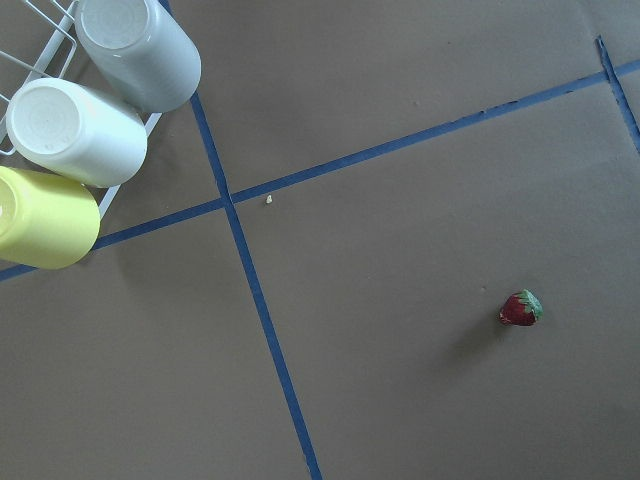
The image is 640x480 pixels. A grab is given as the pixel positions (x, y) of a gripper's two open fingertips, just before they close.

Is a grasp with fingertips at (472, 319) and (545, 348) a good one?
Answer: No

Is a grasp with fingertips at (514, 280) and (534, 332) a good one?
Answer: Yes

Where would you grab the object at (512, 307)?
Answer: [[514, 336], [520, 279]]

